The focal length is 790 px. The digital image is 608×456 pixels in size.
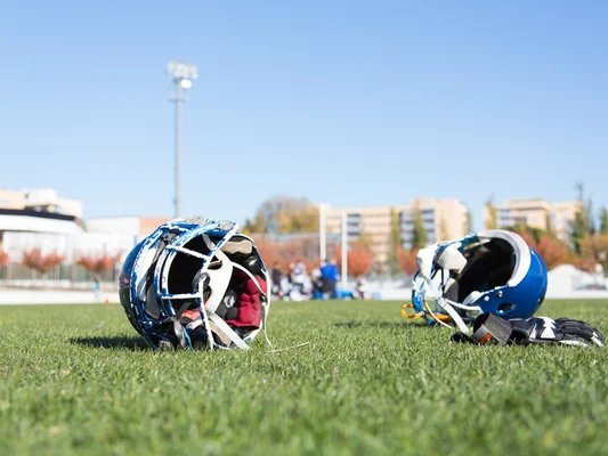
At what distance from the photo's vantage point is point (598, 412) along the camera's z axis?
11.9 ft

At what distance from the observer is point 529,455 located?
9.50 ft

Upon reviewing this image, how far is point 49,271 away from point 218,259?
184ft

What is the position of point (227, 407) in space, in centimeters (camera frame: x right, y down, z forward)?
(-38, 88, 388)

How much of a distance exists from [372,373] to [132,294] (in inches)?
116

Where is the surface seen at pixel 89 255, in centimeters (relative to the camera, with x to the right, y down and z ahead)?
(-1743, 227, 6420)

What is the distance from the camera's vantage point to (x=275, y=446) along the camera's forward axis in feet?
9.97

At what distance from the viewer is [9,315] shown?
1771 cm

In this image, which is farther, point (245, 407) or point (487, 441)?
point (245, 407)

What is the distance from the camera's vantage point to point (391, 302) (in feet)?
95.3

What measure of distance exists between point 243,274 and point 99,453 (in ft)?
17.2

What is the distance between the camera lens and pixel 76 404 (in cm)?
412

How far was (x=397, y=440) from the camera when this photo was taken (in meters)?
3.12

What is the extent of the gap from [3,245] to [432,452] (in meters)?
66.5

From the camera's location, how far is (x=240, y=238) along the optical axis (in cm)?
794

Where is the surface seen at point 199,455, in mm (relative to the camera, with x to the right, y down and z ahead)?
(-382, 829, 2875)

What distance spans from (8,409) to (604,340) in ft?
19.3

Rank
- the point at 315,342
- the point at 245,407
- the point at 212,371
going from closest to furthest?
the point at 245,407 → the point at 212,371 → the point at 315,342

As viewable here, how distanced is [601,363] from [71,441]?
13.3 feet

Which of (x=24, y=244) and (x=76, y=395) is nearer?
(x=76, y=395)

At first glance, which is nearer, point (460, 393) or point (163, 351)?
point (460, 393)

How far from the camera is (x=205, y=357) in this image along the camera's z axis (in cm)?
658

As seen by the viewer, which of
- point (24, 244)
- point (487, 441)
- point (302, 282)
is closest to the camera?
point (487, 441)
